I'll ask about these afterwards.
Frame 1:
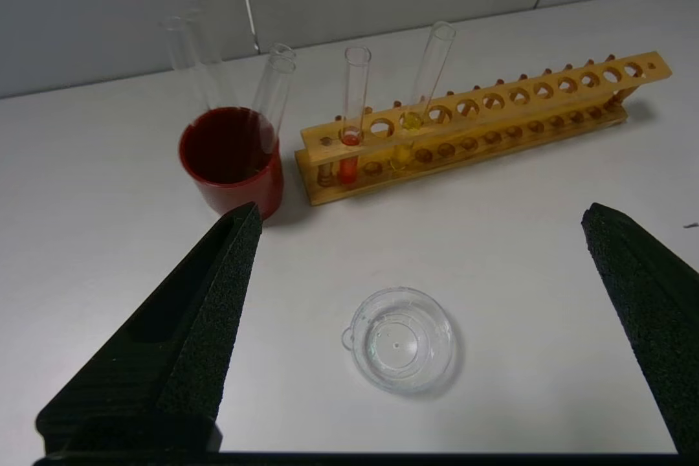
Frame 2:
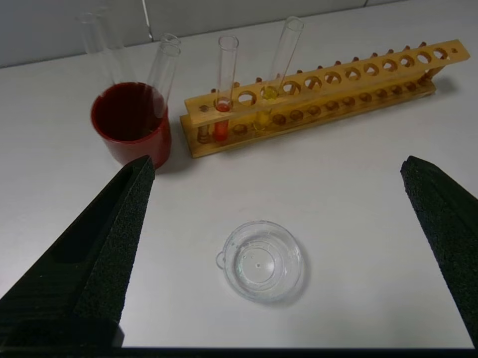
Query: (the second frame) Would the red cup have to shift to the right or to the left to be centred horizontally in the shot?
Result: right
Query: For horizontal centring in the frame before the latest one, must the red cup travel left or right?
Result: right
